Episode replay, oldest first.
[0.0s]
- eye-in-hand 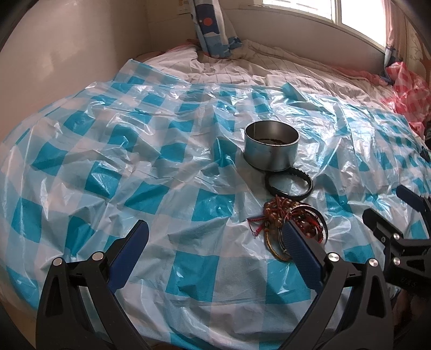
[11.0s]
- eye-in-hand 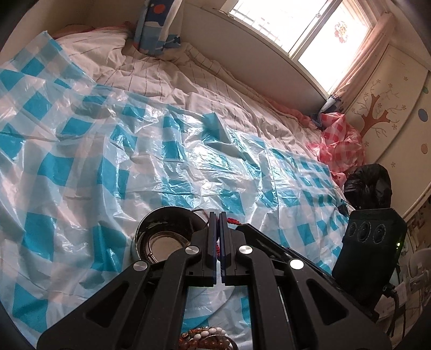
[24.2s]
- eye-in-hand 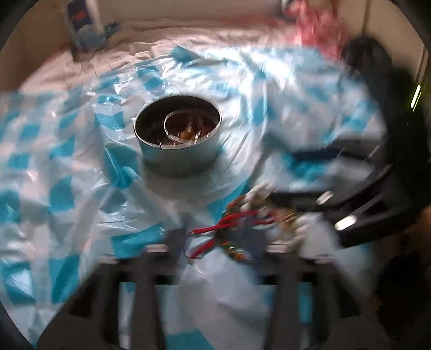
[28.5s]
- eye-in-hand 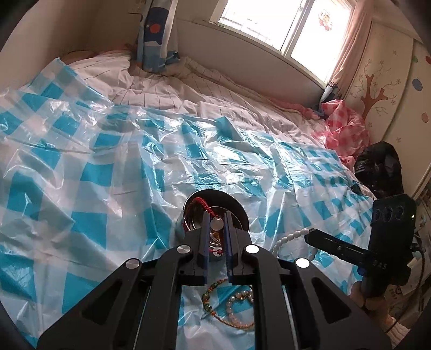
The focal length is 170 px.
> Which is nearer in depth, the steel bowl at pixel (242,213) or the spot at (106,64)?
steel bowl at pixel (242,213)
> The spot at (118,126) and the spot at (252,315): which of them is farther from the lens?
spot at (118,126)
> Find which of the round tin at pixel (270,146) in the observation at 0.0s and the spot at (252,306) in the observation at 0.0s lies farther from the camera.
round tin at pixel (270,146) in the observation at 0.0s
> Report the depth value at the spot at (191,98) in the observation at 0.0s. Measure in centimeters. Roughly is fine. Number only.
49
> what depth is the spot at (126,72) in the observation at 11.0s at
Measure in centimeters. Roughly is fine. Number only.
44
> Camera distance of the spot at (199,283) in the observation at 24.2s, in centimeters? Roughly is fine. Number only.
10
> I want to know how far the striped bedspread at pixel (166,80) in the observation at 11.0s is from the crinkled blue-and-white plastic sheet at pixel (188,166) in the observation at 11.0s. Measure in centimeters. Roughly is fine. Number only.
45
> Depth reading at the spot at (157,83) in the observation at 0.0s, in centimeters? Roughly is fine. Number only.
50
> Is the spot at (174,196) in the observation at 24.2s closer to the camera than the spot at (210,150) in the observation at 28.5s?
yes
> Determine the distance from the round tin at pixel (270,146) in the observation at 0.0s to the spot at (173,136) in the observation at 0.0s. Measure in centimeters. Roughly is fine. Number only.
20
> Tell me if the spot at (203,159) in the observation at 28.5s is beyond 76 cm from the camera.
no
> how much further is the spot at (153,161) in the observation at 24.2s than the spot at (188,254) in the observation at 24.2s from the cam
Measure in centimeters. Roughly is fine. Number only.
4
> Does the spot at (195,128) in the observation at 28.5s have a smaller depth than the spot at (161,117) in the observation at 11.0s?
no
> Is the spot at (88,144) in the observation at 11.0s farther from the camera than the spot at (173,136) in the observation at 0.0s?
no
